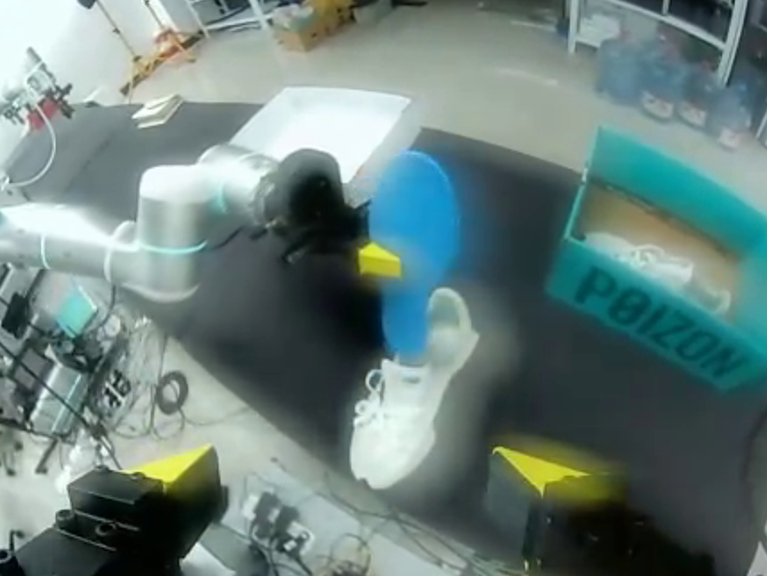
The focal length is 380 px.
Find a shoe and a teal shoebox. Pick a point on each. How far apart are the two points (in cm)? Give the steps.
Shoe: at (393, 427), depth ≈ 47.0 cm
Teal shoebox: at (640, 196), depth ≈ 56.4 cm
Gap in the image plane ≈ 63.2 cm
Depth gap = 56.4 − 47.0 = 9.4 cm
Distance = √(gap in the image plane² + depth gap²) = √(63.2² + 9.4²) = 63.9 cm
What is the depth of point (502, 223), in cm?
64.5
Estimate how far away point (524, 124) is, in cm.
177.7
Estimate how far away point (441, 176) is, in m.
0.253
